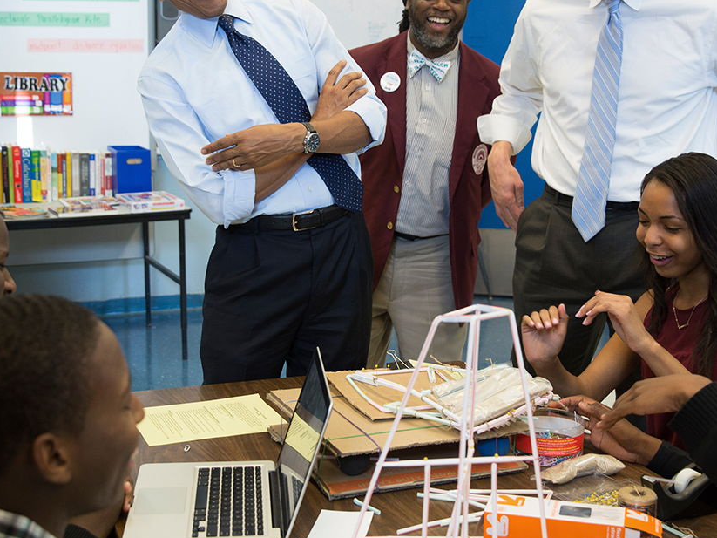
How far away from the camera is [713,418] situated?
4.47 feet

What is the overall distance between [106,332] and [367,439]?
690 mm

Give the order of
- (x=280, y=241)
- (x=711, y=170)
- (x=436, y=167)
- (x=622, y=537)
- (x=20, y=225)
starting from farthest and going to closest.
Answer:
1. (x=20, y=225)
2. (x=436, y=167)
3. (x=280, y=241)
4. (x=711, y=170)
5. (x=622, y=537)

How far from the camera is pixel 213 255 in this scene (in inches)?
90.1

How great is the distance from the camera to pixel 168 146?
2252mm

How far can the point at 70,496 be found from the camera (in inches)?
35.9

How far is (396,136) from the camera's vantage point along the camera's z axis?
9.21ft

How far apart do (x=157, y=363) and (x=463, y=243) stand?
2.18 metres

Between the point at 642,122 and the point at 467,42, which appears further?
the point at 467,42

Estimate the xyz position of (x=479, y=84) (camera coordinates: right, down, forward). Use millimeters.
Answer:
(386, -590, 2864)

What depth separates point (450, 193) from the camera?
2806 millimetres

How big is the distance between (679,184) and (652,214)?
8cm

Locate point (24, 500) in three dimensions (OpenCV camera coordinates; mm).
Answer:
(-322, 222, 892)

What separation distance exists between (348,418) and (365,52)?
5.37 ft

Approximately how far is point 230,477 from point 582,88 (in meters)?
1.42

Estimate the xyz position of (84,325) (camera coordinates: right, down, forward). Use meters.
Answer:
(-0.27, 0.06, 0.90)

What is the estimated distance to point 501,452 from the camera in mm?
1574

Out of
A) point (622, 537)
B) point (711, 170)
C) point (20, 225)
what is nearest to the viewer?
point (622, 537)

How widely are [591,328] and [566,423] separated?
0.81 meters

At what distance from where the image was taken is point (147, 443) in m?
1.69

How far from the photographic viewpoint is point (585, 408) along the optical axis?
1.69 meters

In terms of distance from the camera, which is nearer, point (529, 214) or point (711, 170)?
point (711, 170)

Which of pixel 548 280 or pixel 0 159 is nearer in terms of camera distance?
pixel 548 280
